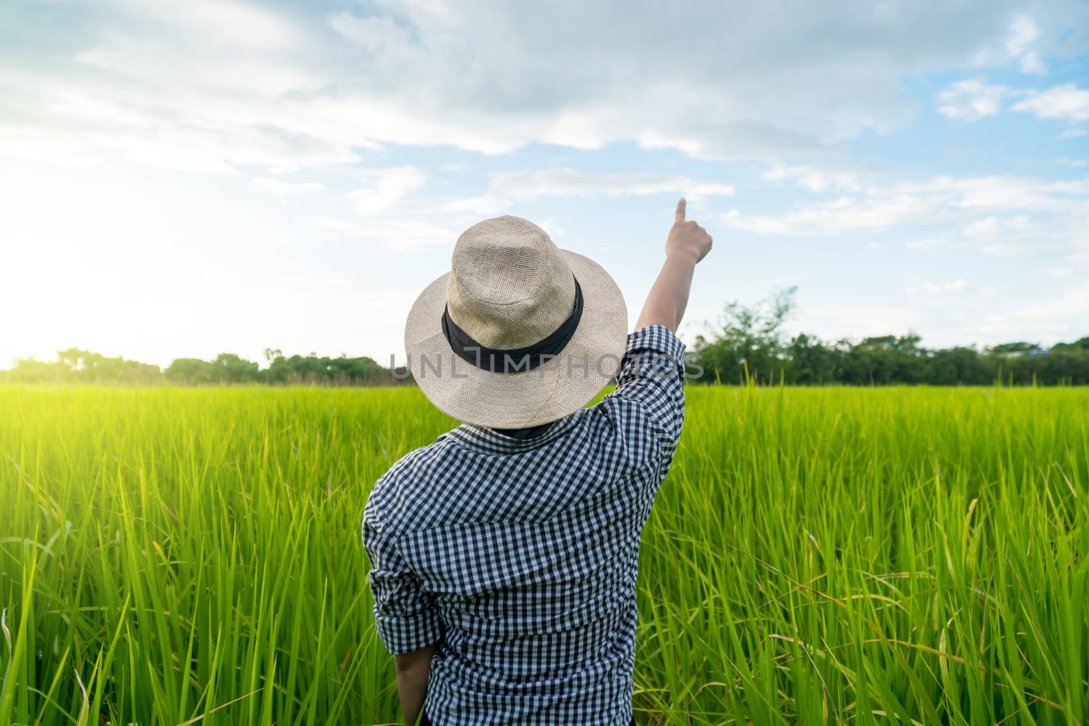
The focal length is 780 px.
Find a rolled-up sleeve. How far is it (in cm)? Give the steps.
Pixel: (397, 592)
Endpoints: (367, 503), (417, 649)
Size in the image = √((417 − 367)² + (649 − 503)²) = 154 px
Actual size ≈ 23.9 cm
Depth = focal length × actual size / size in the image = 780 × 23.9 / 154 = 121.1 cm
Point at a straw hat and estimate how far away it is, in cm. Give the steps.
Pixel: (516, 328)
Endpoints: (410, 360), (623, 297)
Size in the image = √((623 − 410)² + (360 − 297)²) = 222 px
Actual size ≈ 33.8 cm
Depth = focal length × actual size / size in the image = 780 × 33.8 / 222 = 118.8 cm
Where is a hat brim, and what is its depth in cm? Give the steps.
Pixel: (521, 386)
Endpoints: (416, 380), (625, 339)
Size in the image = √((625 − 416)² + (380 − 339)²) = 213 px
Actual size ≈ 33.3 cm
Depth = focal length × actual size / size in the image = 780 × 33.3 / 213 = 121.9 cm
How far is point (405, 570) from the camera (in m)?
1.177
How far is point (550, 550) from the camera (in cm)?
117.3
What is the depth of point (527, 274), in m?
1.159
